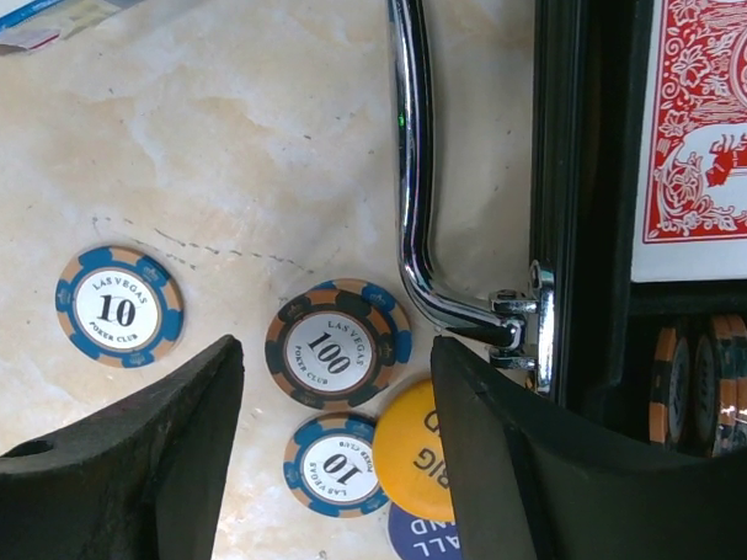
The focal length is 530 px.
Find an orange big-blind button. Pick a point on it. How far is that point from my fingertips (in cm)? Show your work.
Where the fingertips would meet: pixel (339, 345), depth ~ 14.9 cm
Orange big-blind button: pixel (405, 447), depth ~ 17.0 cm
Forward = object depth - fingertip depth = 17.0 - 14.9 = 2.1 cm
Right of the fingertips ~ 2.1 cm
Down from the fingertips ~ 3.5 cm
Straight-line distance = sqrt(forward**2 + right**2 + down**2) = sqrt(2.1**2 + 2.1**2 + 3.5**2) = 4.6 cm
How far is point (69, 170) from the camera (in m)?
0.155
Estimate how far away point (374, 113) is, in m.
0.148
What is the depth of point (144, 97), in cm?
14.9
